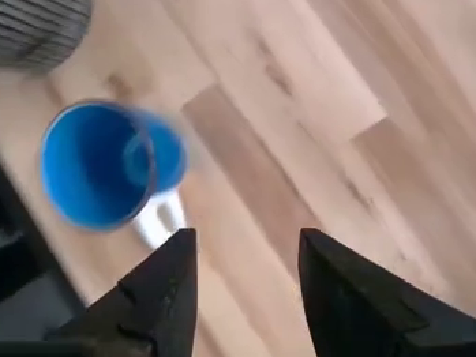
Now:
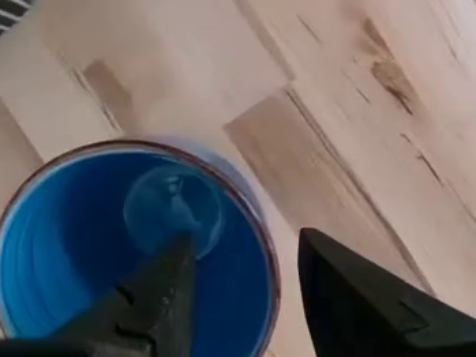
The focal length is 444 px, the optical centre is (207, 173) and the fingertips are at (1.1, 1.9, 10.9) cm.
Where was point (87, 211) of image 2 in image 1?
[97, 149]
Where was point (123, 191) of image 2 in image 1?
[119, 146]
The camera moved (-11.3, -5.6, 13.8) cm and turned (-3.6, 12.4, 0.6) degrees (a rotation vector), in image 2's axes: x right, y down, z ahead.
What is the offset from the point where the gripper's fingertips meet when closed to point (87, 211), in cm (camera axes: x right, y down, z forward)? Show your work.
Same point in image 1: (97, 149)
Lens distortion: small
Without the rotation = (97, 149) rotated by (3.6, -12.4, -0.6) degrees = (-14, 119)
Shift in x = -14 - 87 = -101 px
Pixels from centre = -14 - 207 = -221 px
Depth = (focal length * move right - pixels from centre * move ahead) / shift = (444 * (-11.3) - (-221) * 13.8) / (-101) = (-5017.2 - (-3049.8)) / (-101) = -1967.4 / (-101) = 19.5 cm
Right of the camera = (x - centre x) * depth / focal length = (87 - 207) * 19.5 / 444 = -5.3 cm
Down from the camera = (y - centre y) * depth / focal length = (211 - 173) * 19.5 / 444 = 1.7 cm
From the fingertips = (right, down, depth) - fingertips = (-5.3, 1.7, 19.5) - (1.1, 1.9, 10.9) = (-6.4, -0.2, 8.6) cm
Is that point where the fingertips would close? no
